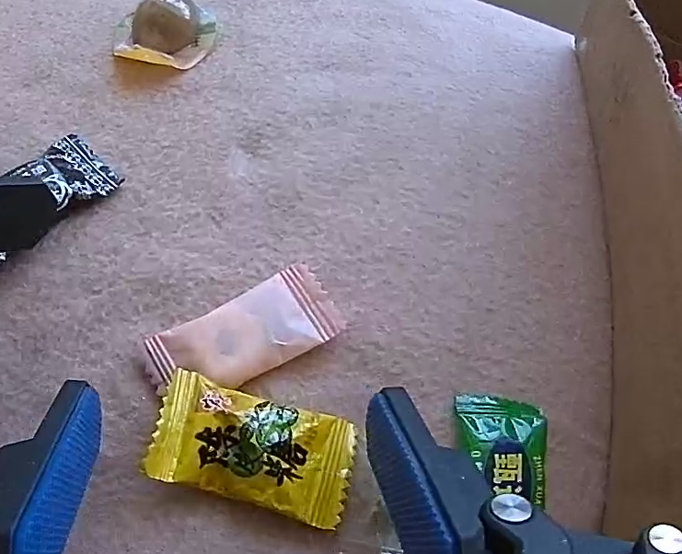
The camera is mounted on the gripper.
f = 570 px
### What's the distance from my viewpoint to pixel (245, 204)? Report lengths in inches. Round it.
Pixel (245, 204) lies at roughly 6 in from the camera.

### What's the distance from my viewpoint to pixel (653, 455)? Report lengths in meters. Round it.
From the viewpoint of this photo, pixel (653, 455) is 0.12 m away.

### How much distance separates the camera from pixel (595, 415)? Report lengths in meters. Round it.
Pixel (595, 415) has a depth from the camera of 0.15 m.

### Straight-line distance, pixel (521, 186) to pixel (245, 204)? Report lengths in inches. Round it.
The 3D distance between pixel (521, 186) and pixel (245, 204) comes to 4 in.

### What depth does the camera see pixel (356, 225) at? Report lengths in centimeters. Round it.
Measured from the camera, pixel (356, 225) is 17 cm away.

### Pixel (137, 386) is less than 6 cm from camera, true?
No.

